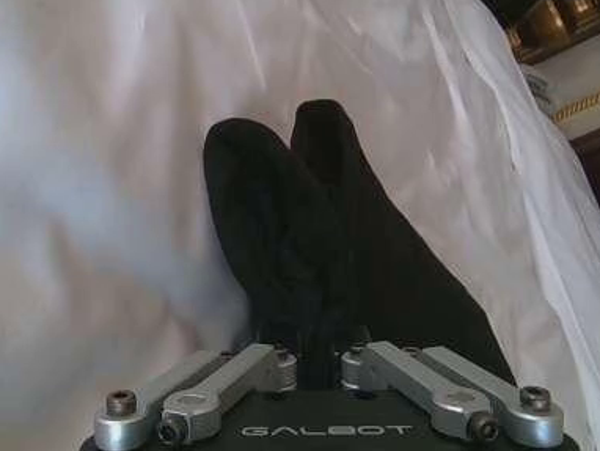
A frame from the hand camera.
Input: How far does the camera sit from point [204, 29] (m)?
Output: 0.255 metres
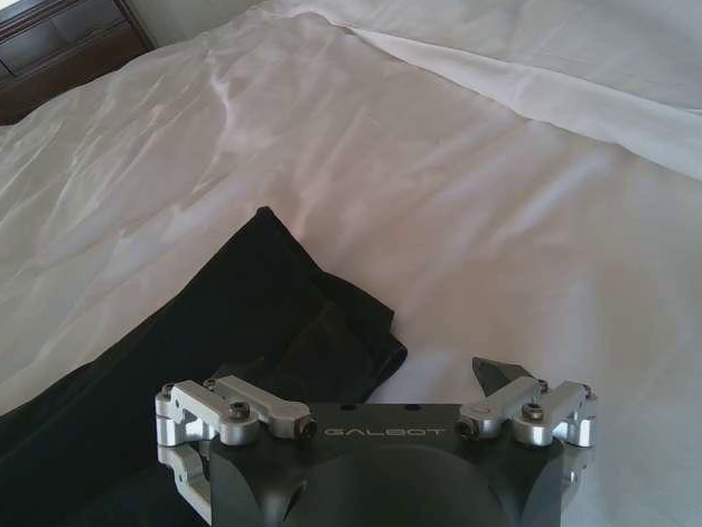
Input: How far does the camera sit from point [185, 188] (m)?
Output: 0.509 metres
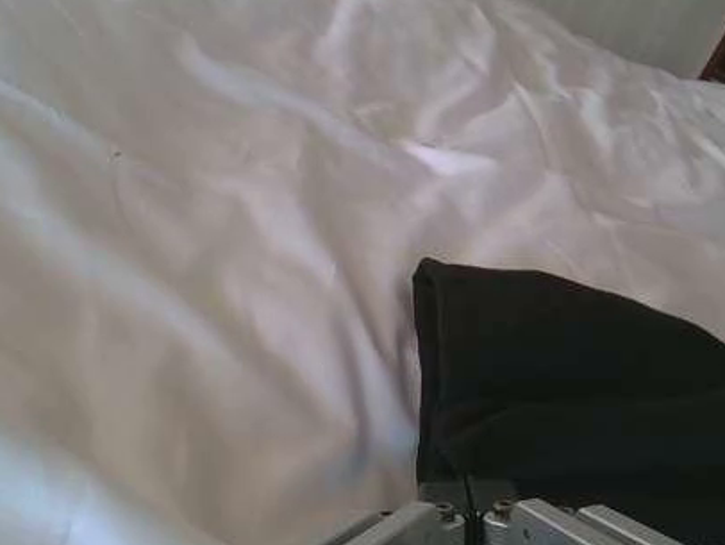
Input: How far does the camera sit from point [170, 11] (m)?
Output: 0.546 metres
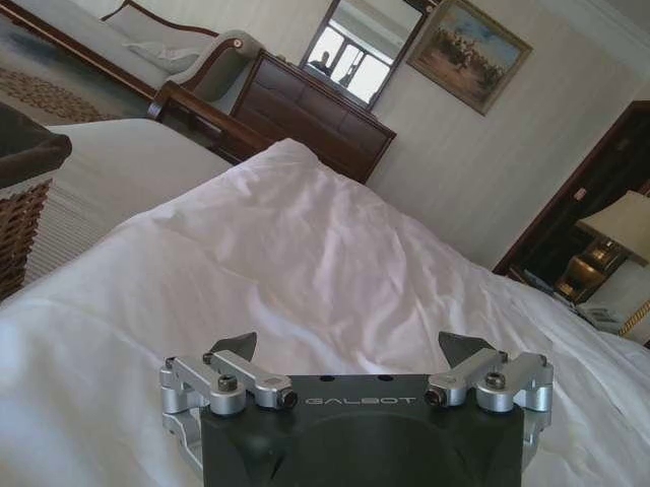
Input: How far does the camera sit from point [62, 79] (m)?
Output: 2.663 metres
